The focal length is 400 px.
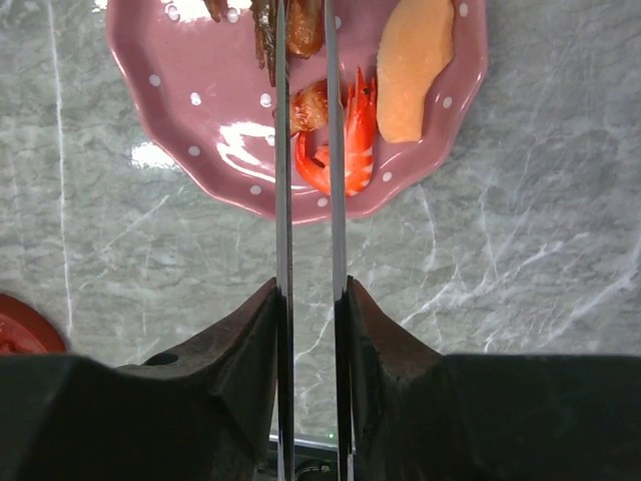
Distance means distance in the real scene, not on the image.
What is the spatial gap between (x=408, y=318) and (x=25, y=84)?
12.30 inches

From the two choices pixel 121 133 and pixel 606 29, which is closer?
pixel 606 29

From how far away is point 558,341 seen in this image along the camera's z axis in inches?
11.23

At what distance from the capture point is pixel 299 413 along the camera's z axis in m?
0.386

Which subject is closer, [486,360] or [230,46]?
[486,360]

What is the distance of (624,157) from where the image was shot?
8.46 inches

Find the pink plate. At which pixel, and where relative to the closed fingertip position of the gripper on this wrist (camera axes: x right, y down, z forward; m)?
[200, 90], offset (-0.069, -0.105, 0.081)

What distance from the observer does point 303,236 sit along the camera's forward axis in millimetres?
280

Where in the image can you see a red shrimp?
(350,150)

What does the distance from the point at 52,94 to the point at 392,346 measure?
290mm

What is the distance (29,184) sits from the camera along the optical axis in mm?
303

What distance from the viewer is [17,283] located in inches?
14.45

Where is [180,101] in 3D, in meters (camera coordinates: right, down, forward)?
(-0.089, -0.082, 0.236)

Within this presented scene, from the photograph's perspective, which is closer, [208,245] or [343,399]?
[343,399]

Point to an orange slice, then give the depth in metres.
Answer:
[413,66], 0.193 metres

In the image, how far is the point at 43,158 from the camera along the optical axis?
0.946 feet

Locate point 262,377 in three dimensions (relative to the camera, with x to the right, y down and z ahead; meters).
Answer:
(-0.017, 0.035, 0.100)

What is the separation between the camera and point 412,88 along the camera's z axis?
19.9 centimetres

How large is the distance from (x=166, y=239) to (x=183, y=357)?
250 millimetres

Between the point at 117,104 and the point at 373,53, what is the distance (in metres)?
0.169
